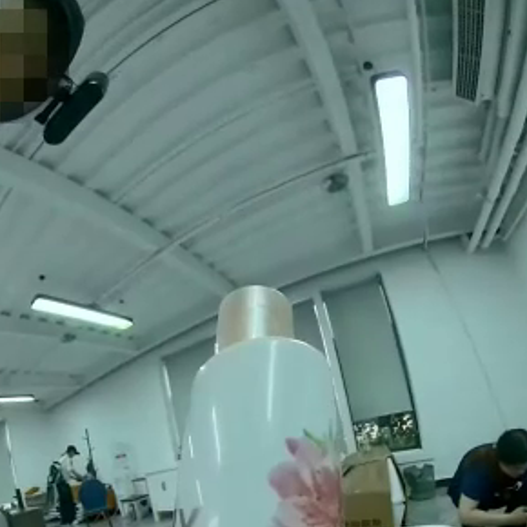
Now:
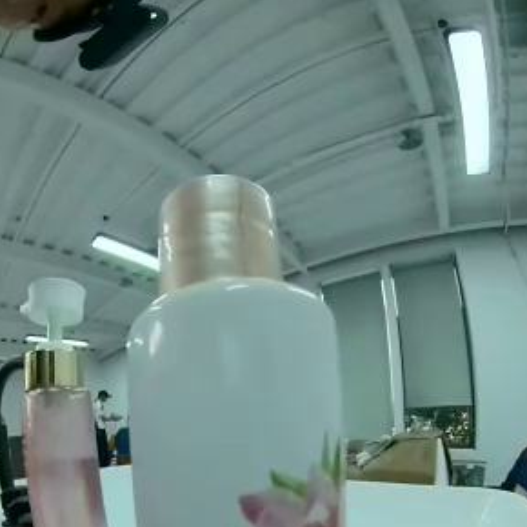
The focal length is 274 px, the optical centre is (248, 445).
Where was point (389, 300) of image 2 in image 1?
[324, 324]
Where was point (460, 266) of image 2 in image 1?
[385, 284]
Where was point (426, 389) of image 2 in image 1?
[368, 401]
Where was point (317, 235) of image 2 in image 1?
[249, 272]
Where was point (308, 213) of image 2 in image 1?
[240, 253]
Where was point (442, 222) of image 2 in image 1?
[366, 246]
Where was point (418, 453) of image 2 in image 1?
[373, 473]
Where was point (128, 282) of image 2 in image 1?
[70, 337]
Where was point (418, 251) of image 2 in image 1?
[346, 276]
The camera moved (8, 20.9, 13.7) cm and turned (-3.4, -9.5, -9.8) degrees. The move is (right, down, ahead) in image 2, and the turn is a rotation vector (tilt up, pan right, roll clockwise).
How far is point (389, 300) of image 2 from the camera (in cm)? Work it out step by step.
Same point in image 1: (324, 324)
Lens distortion: too large to triangulate
Depth ≈ 272.3 cm
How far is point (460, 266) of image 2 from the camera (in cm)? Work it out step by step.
Same point in image 1: (385, 284)
Lens distortion: too large to triangulate
Depth ≈ 215.7 cm
